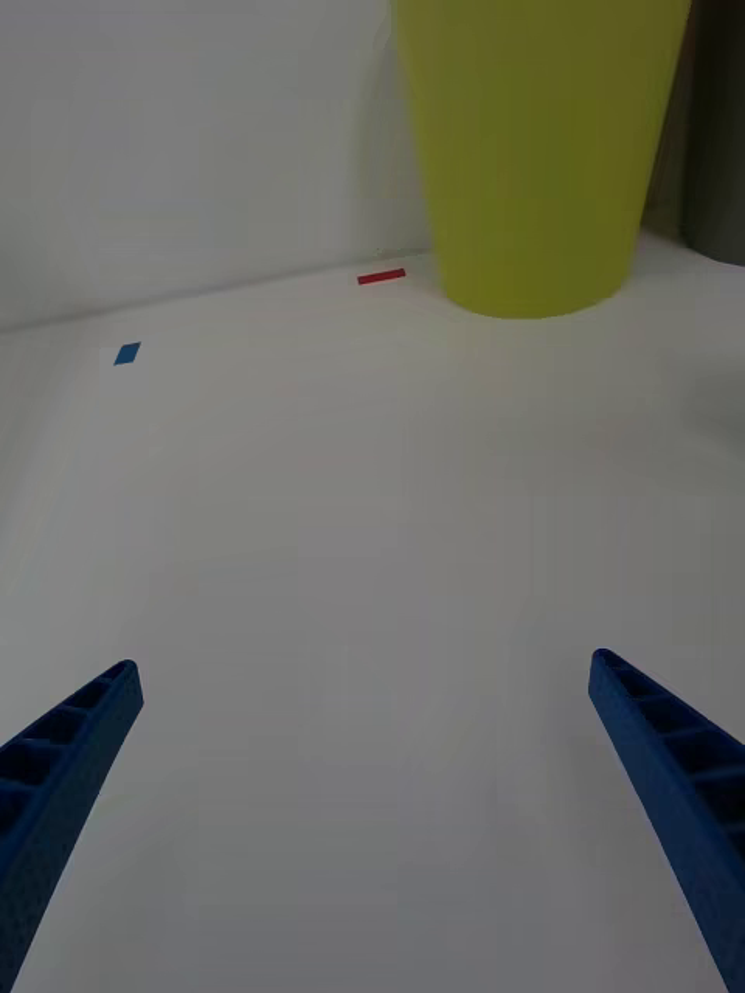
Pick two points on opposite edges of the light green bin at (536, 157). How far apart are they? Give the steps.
Real span: about 16.7 cm
Opposite edges: (418, 159), (654, 159)
Span in pixels = 654 - 418 = 236 px
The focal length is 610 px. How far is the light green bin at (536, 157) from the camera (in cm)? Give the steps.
Distance = focal length * real span / span in pixels = 610 * 16.7 / 236 = 43.2 cm
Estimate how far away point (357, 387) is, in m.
0.45
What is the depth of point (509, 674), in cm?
26.8
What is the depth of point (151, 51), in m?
0.48
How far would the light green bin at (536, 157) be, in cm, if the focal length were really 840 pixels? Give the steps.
Distance = focal length * real span / span in pixels = 840 * 16.7 / 236 = 59.4 cm
